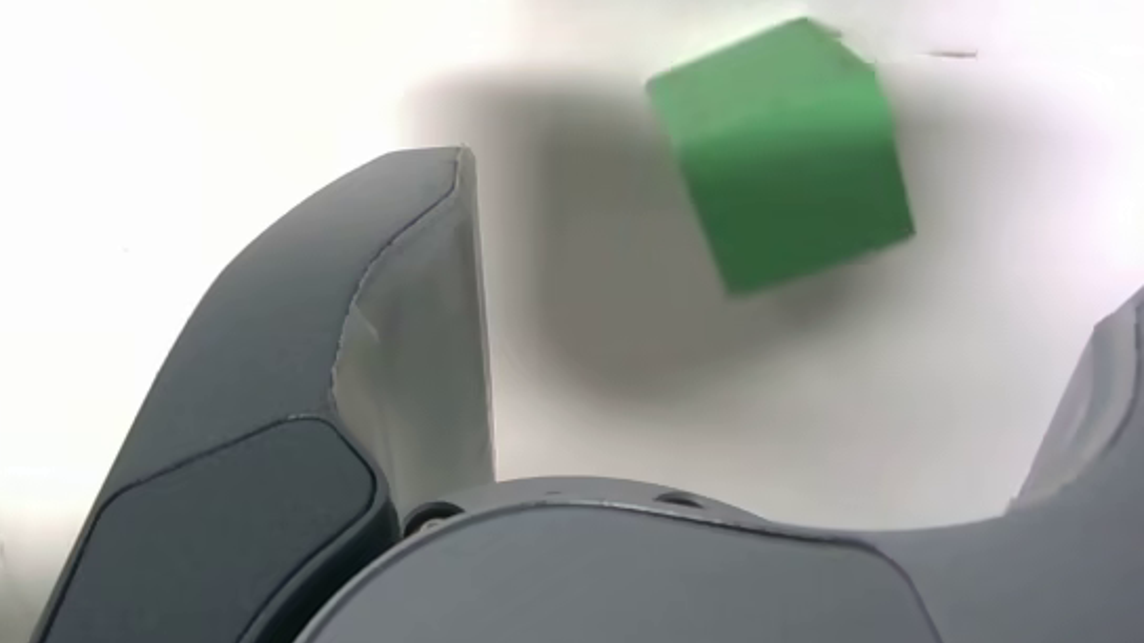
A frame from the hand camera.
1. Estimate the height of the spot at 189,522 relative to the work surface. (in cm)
~14.1 cm
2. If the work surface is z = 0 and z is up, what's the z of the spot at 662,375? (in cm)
~0.0 cm
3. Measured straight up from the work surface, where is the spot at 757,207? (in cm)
~3.9 cm
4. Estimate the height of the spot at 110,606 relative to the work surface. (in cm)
~14.9 cm
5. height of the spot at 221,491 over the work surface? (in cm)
~13.8 cm
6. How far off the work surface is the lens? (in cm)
~18.8 cm
